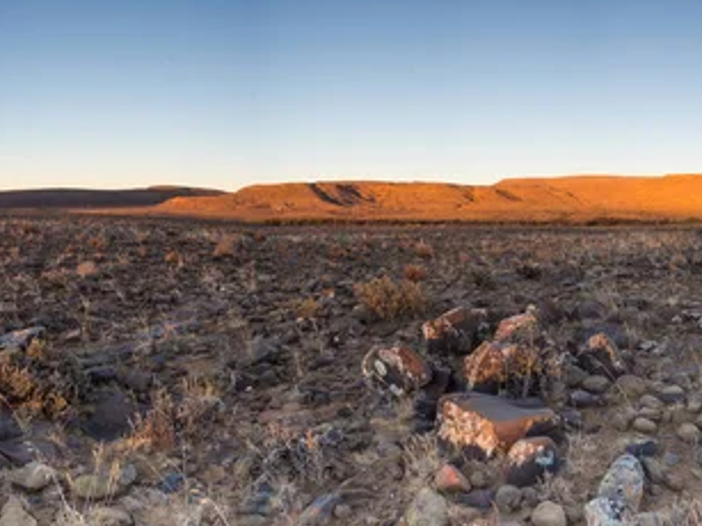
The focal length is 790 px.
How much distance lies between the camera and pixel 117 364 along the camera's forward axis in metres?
6.39

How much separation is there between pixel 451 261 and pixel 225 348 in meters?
8.01

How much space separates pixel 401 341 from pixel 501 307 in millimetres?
1756

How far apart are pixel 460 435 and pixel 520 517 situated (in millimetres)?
753

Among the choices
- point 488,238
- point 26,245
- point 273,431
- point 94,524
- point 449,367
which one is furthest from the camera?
point 488,238

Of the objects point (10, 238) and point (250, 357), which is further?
point (10, 238)

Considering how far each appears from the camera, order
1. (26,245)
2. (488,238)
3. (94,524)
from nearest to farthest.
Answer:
(94,524), (26,245), (488,238)

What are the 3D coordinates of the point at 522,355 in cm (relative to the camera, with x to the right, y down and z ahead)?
(114, 62, 513)

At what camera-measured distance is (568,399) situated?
4.89m

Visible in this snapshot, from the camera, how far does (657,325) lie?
21.7 ft

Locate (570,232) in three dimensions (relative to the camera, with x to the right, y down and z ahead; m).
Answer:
(8.52, -1.21, 29.81)

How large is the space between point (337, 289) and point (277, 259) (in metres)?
4.83

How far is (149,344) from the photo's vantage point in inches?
276

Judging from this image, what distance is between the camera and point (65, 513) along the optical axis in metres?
4.04

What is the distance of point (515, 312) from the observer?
759 cm

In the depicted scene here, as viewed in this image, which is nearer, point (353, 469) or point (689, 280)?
point (353, 469)

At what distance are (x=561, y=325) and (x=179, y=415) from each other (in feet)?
11.0

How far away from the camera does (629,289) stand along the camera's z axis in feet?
30.1

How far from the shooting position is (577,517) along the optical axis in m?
3.67

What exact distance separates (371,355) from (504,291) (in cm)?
427

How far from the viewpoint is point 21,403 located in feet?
17.6

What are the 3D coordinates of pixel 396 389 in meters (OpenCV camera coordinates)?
(0.32, 0.86, 5.31)

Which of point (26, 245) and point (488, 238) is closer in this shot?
point (26, 245)
